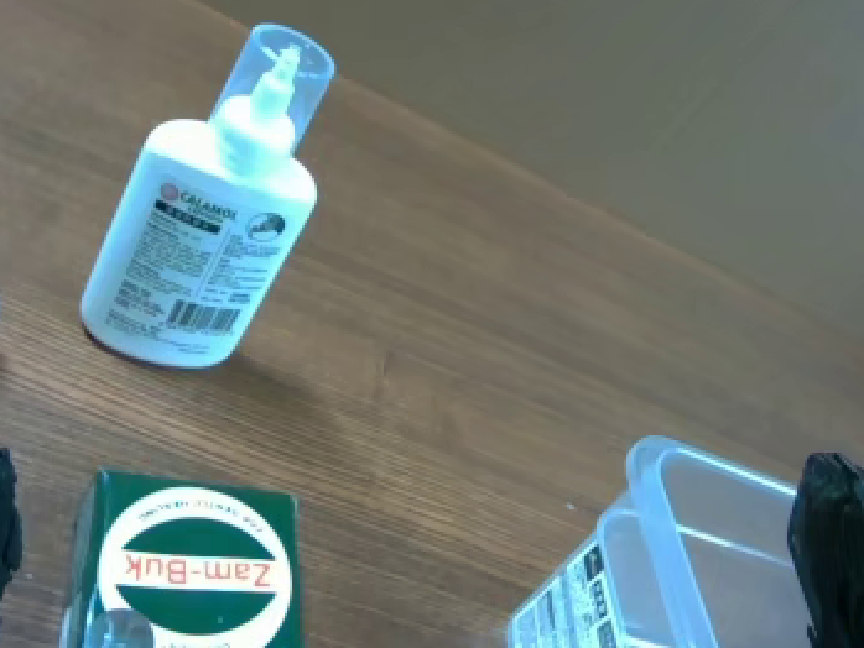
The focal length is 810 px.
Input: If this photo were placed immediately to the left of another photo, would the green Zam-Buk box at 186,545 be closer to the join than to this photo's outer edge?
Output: no
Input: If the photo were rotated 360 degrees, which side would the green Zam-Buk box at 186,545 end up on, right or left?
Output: left
